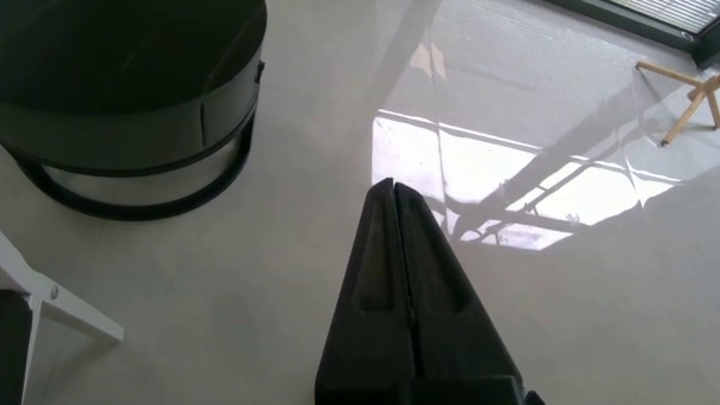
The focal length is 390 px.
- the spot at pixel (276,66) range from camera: 40 inches
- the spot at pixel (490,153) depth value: 44 inches
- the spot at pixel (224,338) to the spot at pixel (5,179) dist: 21 inches
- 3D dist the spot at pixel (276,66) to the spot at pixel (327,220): 17 inches
